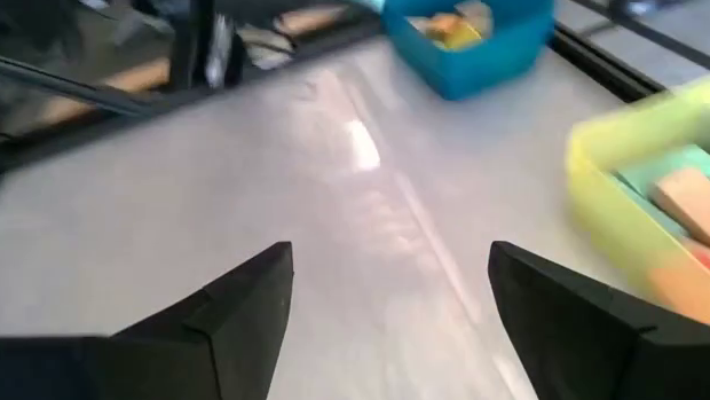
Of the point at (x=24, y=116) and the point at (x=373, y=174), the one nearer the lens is the point at (x=373, y=174).
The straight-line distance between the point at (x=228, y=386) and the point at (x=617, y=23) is 2297 mm.
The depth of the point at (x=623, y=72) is 349 mm.
